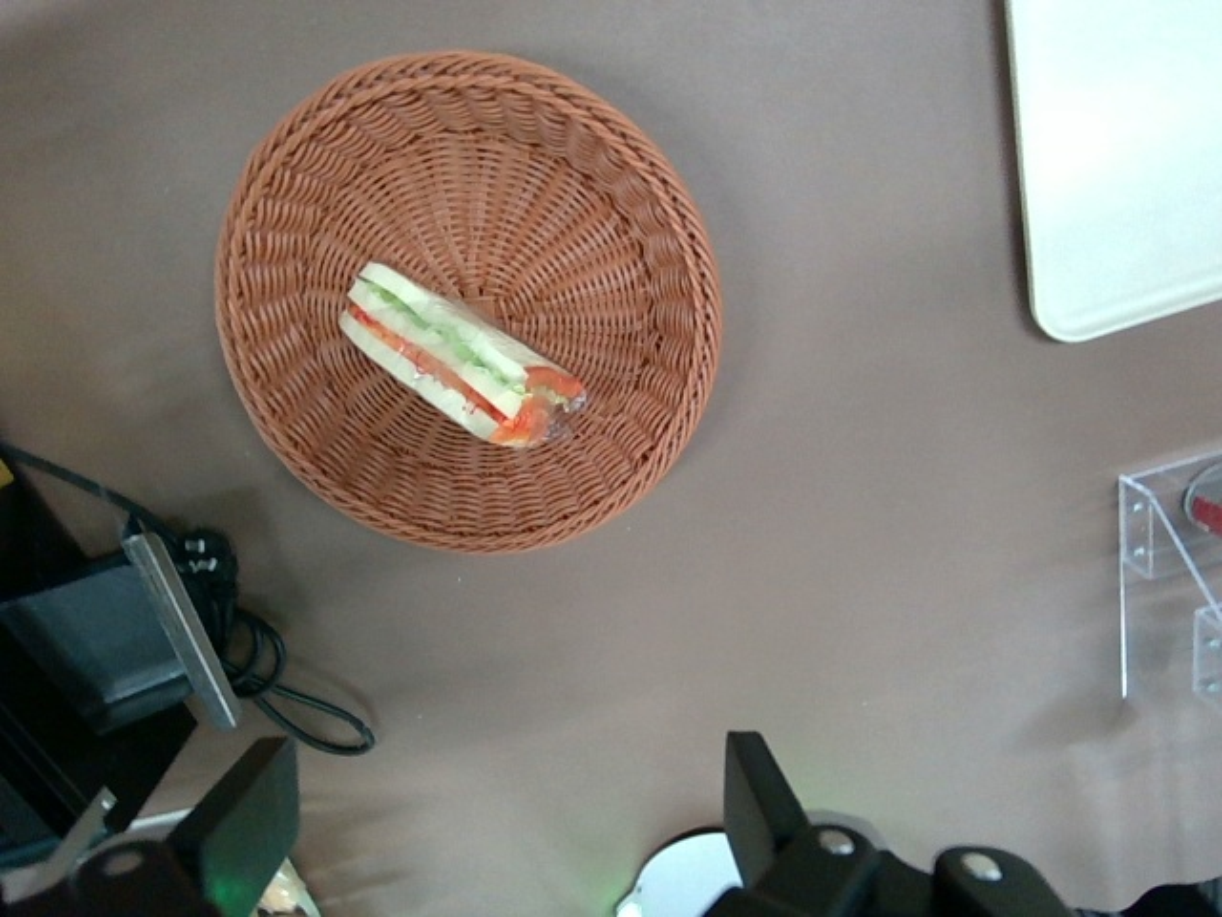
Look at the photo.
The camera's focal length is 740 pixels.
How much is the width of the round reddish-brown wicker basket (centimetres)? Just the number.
28.9

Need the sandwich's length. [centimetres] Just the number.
15.6

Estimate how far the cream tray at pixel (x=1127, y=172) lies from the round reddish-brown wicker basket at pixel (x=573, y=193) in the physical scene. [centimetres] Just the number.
35.2

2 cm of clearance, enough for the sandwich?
No.

